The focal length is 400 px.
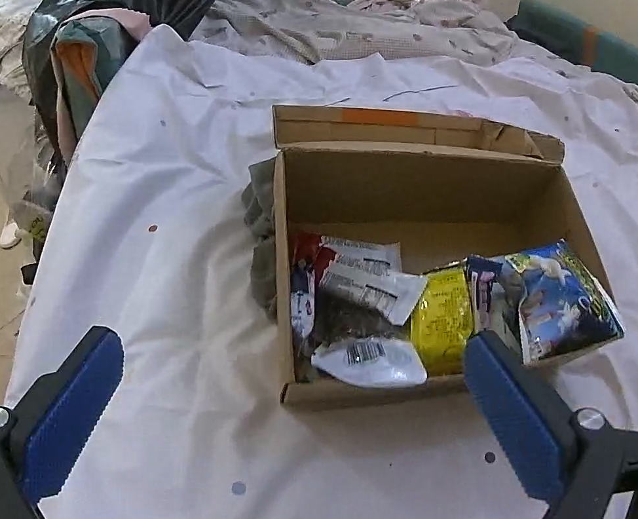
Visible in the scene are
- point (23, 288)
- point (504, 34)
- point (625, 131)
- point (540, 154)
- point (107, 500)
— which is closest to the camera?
point (107, 500)

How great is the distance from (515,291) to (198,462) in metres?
0.270

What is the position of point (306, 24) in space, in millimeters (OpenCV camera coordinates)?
(-27, -663, 1009)

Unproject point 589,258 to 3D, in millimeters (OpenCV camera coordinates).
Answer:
(247, 6, 308)

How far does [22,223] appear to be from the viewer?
2.002 ft

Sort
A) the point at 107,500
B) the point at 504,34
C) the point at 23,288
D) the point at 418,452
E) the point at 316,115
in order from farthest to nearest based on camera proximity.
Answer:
the point at 504,34 → the point at 23,288 → the point at 316,115 → the point at 418,452 → the point at 107,500

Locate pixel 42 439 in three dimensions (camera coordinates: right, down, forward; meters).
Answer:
(-0.054, 0.038, 0.062)

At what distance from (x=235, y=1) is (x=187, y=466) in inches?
53.85

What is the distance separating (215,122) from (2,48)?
0.508 metres

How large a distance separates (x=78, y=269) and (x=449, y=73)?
866 mm

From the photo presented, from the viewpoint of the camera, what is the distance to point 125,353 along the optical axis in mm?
316

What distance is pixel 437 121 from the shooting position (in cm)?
49.0

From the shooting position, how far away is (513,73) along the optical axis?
85.4cm

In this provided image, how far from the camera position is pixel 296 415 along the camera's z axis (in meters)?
0.298

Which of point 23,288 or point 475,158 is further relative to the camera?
point 23,288

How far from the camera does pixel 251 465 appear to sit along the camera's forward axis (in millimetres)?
263

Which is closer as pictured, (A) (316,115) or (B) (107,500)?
(B) (107,500)

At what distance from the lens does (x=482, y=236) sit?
0.414 m

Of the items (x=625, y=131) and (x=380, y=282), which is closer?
(x=380, y=282)

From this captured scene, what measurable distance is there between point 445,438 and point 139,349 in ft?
0.868

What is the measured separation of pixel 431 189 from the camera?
365 millimetres

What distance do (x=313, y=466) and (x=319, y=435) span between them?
2.6cm

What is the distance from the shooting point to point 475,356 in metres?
0.107
